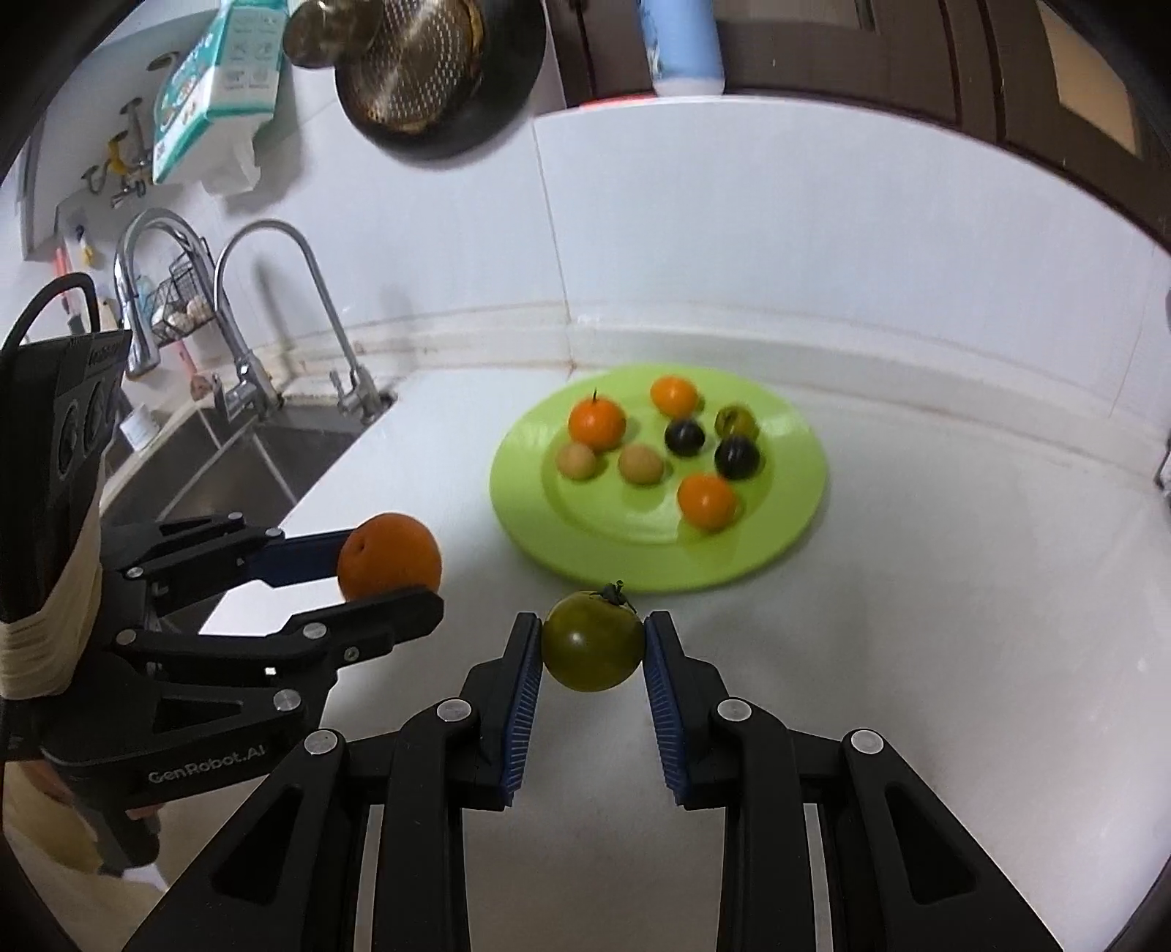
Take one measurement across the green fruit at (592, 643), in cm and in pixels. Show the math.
Physical size: about 2.7 cm
Edges: (579, 591), (604, 689)
Apparent size = sqrt((604 - 579)^2 + (689 - 591)^2) = 101 px
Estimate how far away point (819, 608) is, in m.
0.210
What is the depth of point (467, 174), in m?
0.320
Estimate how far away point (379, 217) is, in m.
0.374
